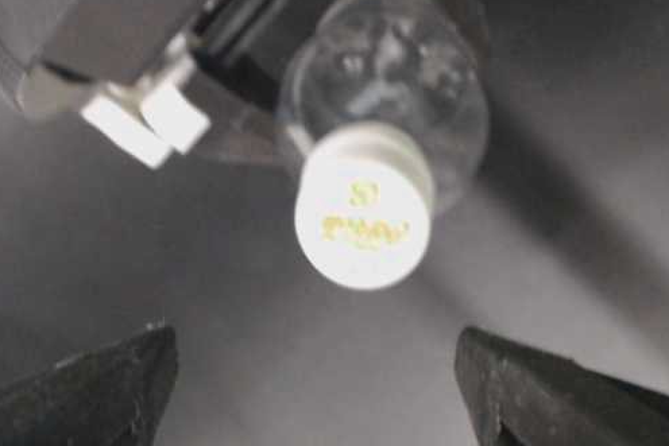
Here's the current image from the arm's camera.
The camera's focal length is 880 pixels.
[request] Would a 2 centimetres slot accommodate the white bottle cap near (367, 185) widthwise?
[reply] no
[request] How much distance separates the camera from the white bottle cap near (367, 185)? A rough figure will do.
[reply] ~20 centimetres
